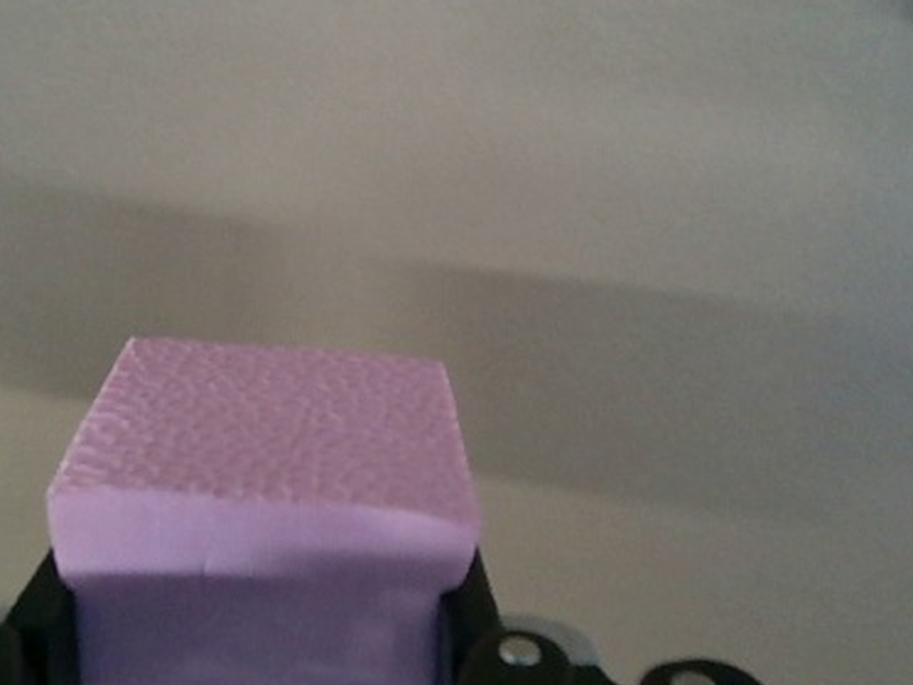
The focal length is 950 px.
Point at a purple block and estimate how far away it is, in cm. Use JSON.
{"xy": [263, 516], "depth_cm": 12.5}
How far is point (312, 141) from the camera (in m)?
0.253
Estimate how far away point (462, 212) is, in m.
0.256
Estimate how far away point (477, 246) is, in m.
0.259
